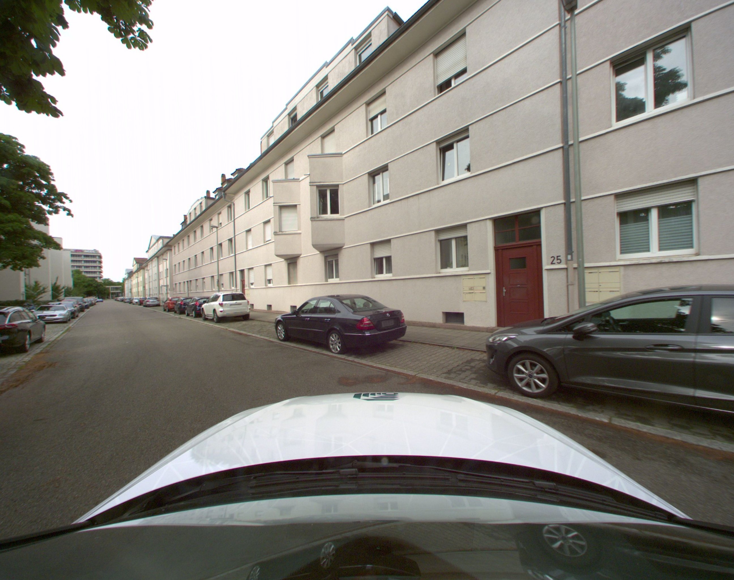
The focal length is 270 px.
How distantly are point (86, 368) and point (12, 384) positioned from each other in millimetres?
1063

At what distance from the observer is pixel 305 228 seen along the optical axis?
15485 mm

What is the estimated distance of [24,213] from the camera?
2333cm

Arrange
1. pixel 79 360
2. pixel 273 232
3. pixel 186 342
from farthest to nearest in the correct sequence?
pixel 273 232
pixel 186 342
pixel 79 360

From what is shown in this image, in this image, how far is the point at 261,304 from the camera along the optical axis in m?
19.9

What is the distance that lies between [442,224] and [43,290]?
72451 mm

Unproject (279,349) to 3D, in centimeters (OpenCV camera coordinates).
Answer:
(-258, 169, 768)

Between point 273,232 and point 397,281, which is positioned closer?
point 397,281

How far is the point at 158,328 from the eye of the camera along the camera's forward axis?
13758 millimetres

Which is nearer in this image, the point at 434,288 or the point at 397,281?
the point at 434,288

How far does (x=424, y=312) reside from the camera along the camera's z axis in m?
9.91

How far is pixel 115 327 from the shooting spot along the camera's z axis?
15455mm

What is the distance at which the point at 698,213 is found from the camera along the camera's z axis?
5.39 m

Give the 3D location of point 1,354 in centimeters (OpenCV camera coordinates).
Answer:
(-967, 171, 716)

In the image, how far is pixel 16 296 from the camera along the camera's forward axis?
31.8 m

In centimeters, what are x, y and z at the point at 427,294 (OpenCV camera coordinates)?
(196, 21, 979)

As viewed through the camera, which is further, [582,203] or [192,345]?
[192,345]

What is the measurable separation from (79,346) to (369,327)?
10.8 metres

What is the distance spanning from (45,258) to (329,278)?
1113 inches

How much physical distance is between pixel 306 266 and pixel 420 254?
783 cm

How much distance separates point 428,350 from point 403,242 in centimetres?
494

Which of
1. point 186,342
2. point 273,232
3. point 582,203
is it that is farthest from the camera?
point 273,232

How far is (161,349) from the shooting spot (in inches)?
325
